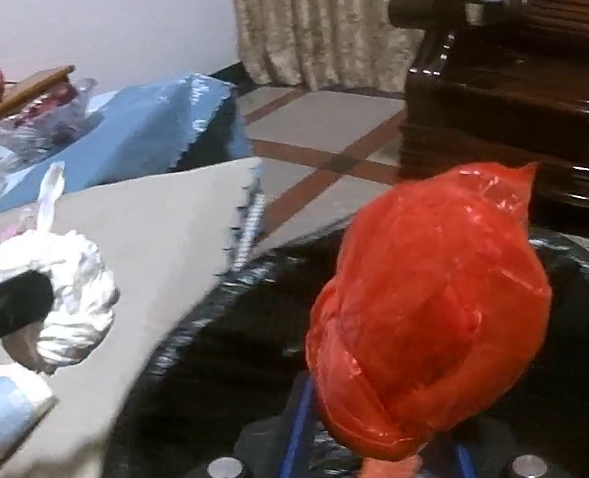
can see the bunched red plastic bag	Yes.
viewer distance to the spot at column 539, row 224 (centimetres)	109.2
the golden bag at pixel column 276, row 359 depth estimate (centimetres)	Not in the image.
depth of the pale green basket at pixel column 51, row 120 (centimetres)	Not found.
